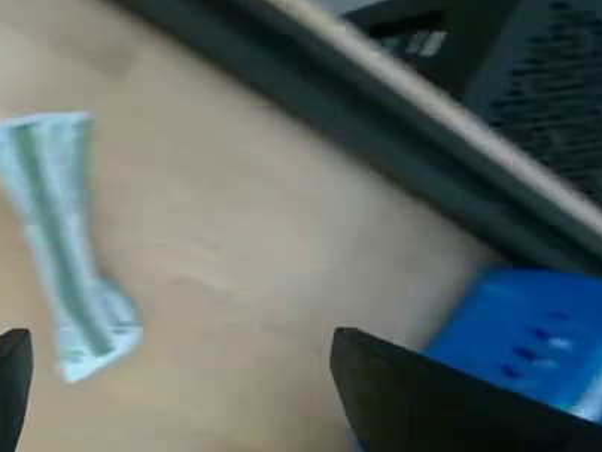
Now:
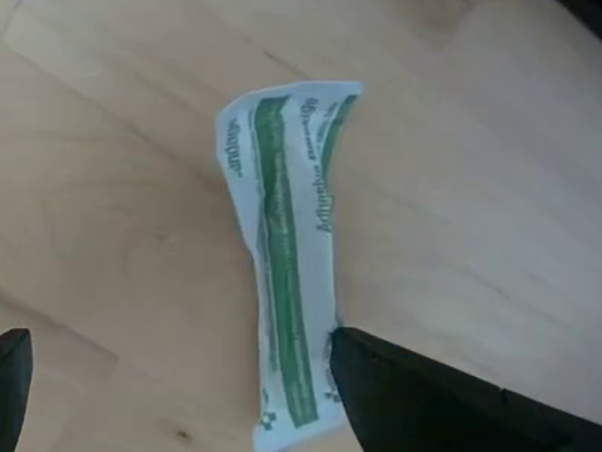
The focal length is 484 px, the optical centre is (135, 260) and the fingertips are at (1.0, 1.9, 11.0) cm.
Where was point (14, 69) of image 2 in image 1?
out of view
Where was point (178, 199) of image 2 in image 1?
out of view
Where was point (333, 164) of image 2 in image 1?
[83, 164]
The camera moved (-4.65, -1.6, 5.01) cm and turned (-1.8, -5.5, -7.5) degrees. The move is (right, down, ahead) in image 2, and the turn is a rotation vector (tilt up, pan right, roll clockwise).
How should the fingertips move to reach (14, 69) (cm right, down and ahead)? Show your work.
In image 1: out of view, so can't triangulate
Depth by eye ≈ 10.1 cm
Right of the camera = (x - centre x) · depth / focal length = (14 - 135) · 10.1 / 484 = -2.5 cm
Down from the camera = (y - centre y) · depth / focal length = (69 - 260) · 10.1 / 484 = -4.0 cm
Offset = (right, down, depth) - fingertips = (-2.5, -4.0, 10.1) - (1.0, 1.9, 11.0) = (-3.5, -5.9, -0.9) cm
If I closed now, would that point be between the fingertips? no
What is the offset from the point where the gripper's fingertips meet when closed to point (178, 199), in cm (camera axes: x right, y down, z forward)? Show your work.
In image 1: out of view, so can't triangulate
Depth by eye ≈ 10.8 cm
Right of the camera = (x - centre x) · depth / focal length = (178 - 135) · 10.8 / 484 = 1.0 cm
Down from the camera = (y - centre y) · depth / focal length = (199 - 260) · 10.8 / 484 = -1.4 cm
Offset = (right, down, depth) - fingertips = (1.0, -1.4, 10.8) - (1.0, 1.9, 11.0) = (0.0, -3.3, -0.2) cm
If I closed now, would that point be between the fingertips? no
